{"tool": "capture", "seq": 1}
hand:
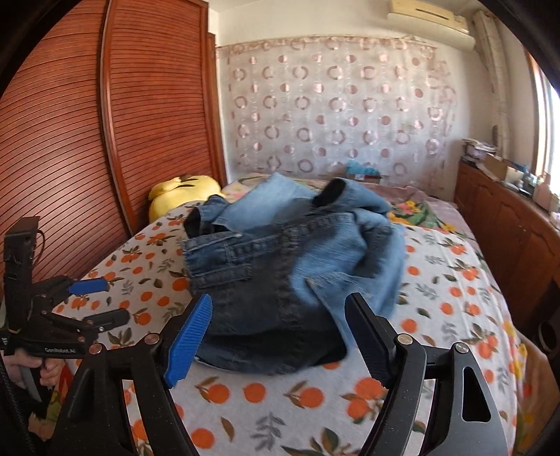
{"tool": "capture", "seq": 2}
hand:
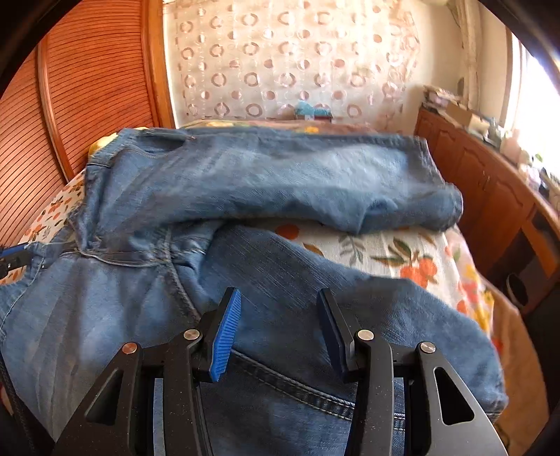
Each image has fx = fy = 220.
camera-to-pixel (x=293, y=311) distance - 13 cm
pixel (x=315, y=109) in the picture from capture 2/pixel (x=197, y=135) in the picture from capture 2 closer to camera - pixel (x=197, y=135) in the picture from capture 2
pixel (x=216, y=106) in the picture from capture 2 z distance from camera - 173 cm
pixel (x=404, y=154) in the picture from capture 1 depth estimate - 158 cm
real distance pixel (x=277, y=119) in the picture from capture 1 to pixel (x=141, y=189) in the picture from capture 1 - 150 cm
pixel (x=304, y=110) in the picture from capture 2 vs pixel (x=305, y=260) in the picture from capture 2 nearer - pixel (x=305, y=260) in the picture from capture 2
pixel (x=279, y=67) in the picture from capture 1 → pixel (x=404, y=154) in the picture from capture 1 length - 138 cm
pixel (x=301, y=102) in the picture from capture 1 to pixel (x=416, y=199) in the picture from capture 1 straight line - 133 cm
